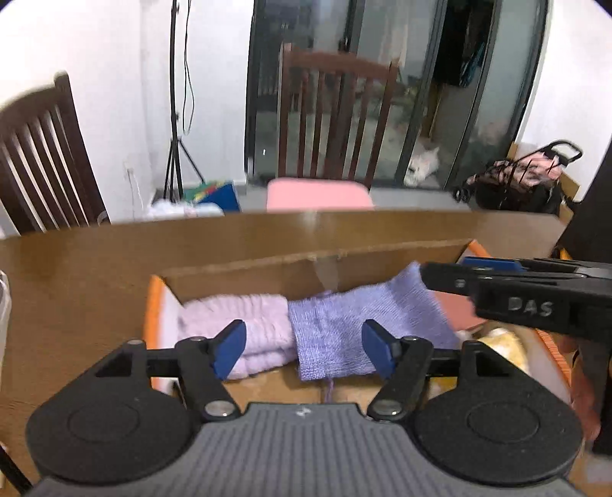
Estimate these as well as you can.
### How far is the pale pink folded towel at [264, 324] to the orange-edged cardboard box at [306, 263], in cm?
6 centimeters

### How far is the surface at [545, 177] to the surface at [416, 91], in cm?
106 centimeters

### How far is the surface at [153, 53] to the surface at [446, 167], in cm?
229 centimeters

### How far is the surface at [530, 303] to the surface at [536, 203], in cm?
196 centimeters

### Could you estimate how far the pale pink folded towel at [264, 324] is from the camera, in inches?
9 inches

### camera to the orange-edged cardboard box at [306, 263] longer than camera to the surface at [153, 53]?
Nope

